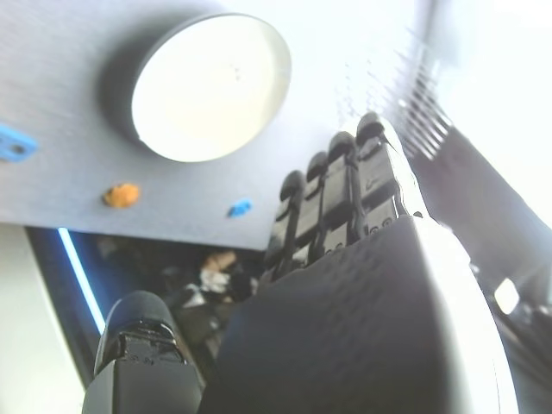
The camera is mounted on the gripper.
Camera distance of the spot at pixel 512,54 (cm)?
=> The spot at pixel 512,54 sits about 40.3 cm away.
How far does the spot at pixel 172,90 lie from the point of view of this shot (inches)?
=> Maybe 11.8 in.
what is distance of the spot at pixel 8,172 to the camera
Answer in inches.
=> That's 10.4 in.
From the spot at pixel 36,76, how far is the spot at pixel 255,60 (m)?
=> Looks like 0.207 m.
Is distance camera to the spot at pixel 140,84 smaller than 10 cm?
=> no
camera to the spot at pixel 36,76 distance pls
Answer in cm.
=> I'd estimate 21.6 cm.
